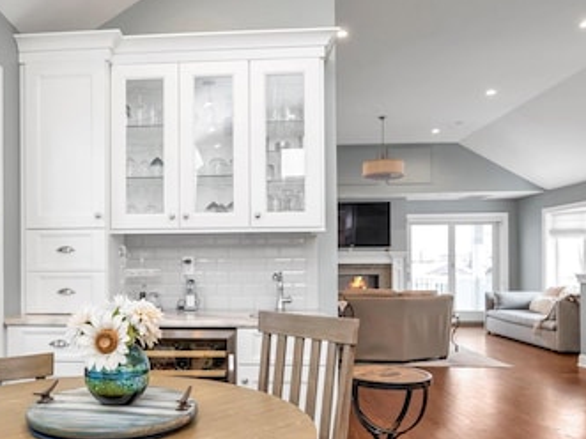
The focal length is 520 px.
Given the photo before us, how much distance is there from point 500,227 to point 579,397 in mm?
6120

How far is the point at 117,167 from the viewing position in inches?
115

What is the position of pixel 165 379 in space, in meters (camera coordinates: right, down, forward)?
(-0.44, 0.55, 1.73)

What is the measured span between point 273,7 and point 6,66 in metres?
1.60

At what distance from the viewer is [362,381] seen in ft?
8.79

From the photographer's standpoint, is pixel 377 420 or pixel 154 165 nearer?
pixel 154 165

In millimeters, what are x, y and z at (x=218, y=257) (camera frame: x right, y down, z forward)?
(-483, 244, 3270)

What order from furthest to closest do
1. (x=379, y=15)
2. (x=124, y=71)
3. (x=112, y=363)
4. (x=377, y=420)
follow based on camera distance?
(x=379, y=15), (x=377, y=420), (x=124, y=71), (x=112, y=363)

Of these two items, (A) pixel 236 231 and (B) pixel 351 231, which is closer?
(A) pixel 236 231

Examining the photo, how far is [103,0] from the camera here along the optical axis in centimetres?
304

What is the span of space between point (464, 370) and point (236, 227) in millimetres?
3816

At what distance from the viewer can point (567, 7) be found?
194 inches

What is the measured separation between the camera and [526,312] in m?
8.32

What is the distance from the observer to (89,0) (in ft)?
9.77

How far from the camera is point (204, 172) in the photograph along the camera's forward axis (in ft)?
9.89

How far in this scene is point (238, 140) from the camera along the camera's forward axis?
2997 millimetres

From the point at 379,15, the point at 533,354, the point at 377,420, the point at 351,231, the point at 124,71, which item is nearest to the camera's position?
the point at 124,71

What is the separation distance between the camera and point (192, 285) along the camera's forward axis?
3.19m

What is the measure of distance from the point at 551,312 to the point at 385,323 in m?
2.44

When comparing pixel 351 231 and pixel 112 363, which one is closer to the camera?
pixel 112 363

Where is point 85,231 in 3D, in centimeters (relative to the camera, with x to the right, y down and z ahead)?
(-118, 6, 282)

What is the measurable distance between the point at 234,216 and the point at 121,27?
1.41 meters

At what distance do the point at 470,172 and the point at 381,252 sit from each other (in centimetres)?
196
